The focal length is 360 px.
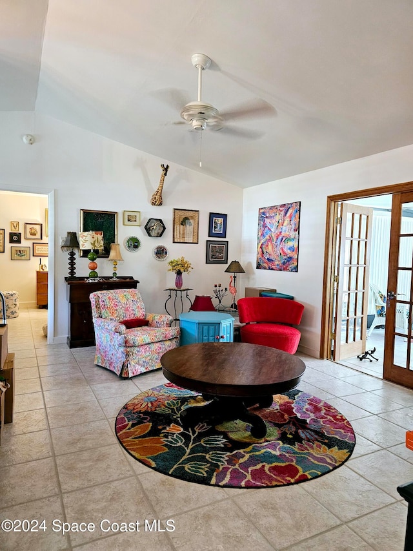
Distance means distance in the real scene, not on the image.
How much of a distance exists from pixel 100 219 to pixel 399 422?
4.49 metres

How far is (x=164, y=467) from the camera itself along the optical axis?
224 centimetres

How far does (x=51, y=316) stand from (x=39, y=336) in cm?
70

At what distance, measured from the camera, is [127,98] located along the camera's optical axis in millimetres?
3926

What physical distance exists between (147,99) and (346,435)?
3.70 meters

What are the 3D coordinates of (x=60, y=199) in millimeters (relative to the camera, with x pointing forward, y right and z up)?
(5145, -2087, 1078)

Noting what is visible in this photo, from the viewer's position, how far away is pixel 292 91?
3.17 metres

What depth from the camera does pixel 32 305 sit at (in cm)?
858

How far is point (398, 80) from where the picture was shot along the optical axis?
9.01 feet

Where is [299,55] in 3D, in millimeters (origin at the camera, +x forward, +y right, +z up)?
(2686, 690, 1641)

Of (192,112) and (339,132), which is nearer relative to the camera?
(192,112)

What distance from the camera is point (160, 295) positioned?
19.4ft

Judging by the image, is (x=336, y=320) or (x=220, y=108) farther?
(x=336, y=320)

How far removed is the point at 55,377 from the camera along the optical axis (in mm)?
3820

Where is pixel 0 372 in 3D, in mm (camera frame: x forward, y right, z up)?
(2758, -1578, -741)

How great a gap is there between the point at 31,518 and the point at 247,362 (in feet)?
5.55

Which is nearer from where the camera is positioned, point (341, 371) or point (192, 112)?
point (192, 112)

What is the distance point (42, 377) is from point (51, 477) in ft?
6.09

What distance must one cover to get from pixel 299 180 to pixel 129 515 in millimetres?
4536

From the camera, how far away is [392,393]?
361 cm

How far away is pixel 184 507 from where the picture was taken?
1.91 m

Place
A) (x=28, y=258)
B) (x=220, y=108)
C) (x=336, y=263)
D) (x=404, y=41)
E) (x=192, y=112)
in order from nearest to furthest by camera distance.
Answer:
(x=404, y=41) < (x=192, y=112) < (x=220, y=108) < (x=336, y=263) < (x=28, y=258)

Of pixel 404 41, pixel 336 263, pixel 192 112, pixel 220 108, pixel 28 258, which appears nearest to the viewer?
pixel 404 41
